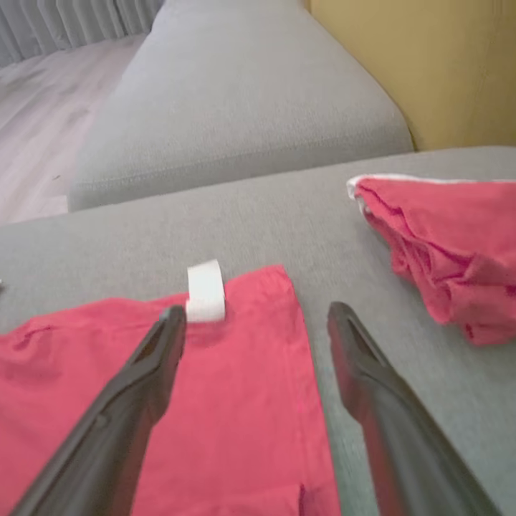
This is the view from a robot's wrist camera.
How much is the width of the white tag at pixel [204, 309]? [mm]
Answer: 25 millimeters
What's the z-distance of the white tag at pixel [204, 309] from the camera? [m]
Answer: 0.231 meters
